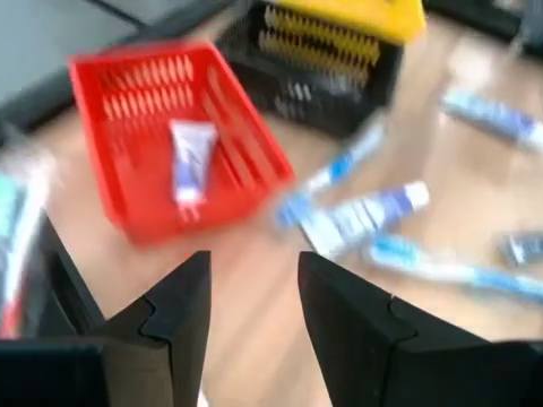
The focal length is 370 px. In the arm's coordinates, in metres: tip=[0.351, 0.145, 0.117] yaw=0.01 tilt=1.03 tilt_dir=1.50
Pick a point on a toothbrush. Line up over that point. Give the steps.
Toothbrush: pixel (395, 253)
Where the gripper would land: (217, 377)
Error right in the picture ≈ 0.120 m
Error up in the picture ≈ 0.078 m
Picture right, in the arm's axes = (cos(yaw), sin(yaw)) = (cos(0.01), sin(0.01)) = (1.000, 0.010)
Picture up, in the arm's axes = (-sin(yaw), cos(yaw)) = (-0.010, 1.000)
Move = error right × picture right + error up × picture up = 0.120 × (1.000, 0.010) + 0.078 × (-0.010, 1.000) = (0.119, 0.079) m
Goal = tip + move = (0.351, 0.145) + (0.119, 0.079) = (0.470, 0.224) m
Length of the move = √(0.119² + 0.079²) = 0.143 m
Already lined up (within 0.02 m)? 0.143 ≥ 0.02, so no
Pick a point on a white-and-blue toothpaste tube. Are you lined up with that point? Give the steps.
White-and-blue toothpaste tube: pixel (485, 112)
Where the gripper would land: (217, 377)
Error right in the picture ≈ 0.263 m
Error up in the picture ≈ 0.245 m
Picture right, in the arm's axes = (cos(yaw), sin(yaw)) = (cos(0.01), sin(0.01)) = (1.000, 0.010)
Picture up, in the arm's axes = (-sin(yaw), cos(yaw)) = (-0.010, 1.000)
Move = error right × picture right + error up × picture up = 0.263 × (1.000, 0.010) + 0.245 × (-0.010, 1.000) = (0.261, 0.248) m
Goal = tip + move = (0.351, 0.145) + (0.261, 0.248) = (0.612, 0.393) m
Length of the move = √(0.261² + 0.248²) = 0.360 m
Lined up (within 0.02 m)? 0.360 ≥ 0.02, so no
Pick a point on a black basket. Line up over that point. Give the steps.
Black basket: pixel (317, 71)
Where the gripper would land: (217, 377)
Error right in the picture ≈ 0.100 m
Error up in the picture ≈ 0.294 m
Picture right, in the arm's axes = (cos(yaw), sin(yaw)) = (cos(0.01), sin(0.01)) = (1.000, 0.010)
Picture up, in the arm's axes = (-sin(yaw), cos(yaw)) = (-0.010, 1.000)
Move = error right × picture right + error up × picture up = 0.100 × (1.000, 0.010) + 0.294 × (-0.010, 1.000) = (0.097, 0.295) m
Goal = tip + move = (0.351, 0.145) + (0.097, 0.295) = (0.448, 0.440) m
Length of the move = √(0.097² + 0.295²) = 0.311 m
Already lined up (within 0.02 m)? 0.311 ≥ 0.02, so no
